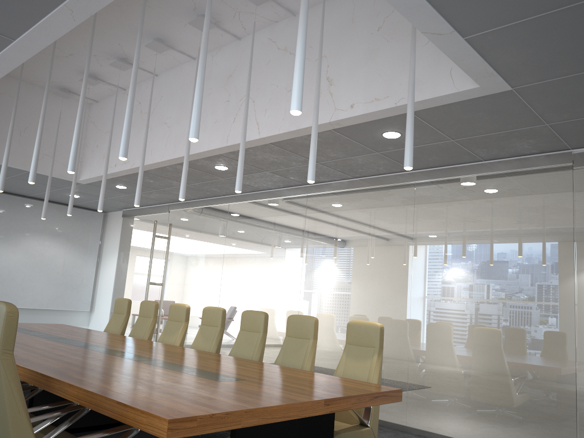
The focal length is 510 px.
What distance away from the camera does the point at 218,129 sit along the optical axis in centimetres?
682

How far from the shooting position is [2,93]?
8.58 meters

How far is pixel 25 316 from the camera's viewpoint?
11.6 metres

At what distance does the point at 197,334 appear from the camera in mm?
6894

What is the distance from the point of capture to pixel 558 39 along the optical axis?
141 inches

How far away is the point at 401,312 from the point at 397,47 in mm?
3549

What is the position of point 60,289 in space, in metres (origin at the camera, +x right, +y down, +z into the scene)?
(-5.51, 1.68, 12.05)

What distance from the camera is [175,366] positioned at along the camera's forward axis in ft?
14.7

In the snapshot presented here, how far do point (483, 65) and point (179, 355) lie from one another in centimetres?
400

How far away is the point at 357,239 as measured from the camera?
7.61 meters

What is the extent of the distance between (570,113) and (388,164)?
98.7 inches

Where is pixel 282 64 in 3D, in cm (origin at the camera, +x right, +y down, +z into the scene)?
(-11, -189, 617)

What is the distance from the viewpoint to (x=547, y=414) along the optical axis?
550 cm

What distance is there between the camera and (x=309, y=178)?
4.62 meters

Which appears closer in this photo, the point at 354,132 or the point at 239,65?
the point at 354,132

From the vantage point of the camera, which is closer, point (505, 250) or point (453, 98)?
point (453, 98)

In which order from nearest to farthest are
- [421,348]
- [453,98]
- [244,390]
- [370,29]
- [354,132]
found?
[244,390]
[453,98]
[370,29]
[354,132]
[421,348]

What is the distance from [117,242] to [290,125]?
26.4 feet

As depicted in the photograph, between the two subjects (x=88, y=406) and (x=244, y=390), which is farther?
(x=244, y=390)

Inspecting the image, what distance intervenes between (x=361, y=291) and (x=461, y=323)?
1.55 metres

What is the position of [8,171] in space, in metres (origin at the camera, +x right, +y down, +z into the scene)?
(-5.18, -0.86, 9.25)

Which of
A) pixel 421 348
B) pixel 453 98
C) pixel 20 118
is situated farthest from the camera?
pixel 20 118

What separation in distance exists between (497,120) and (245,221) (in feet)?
17.4
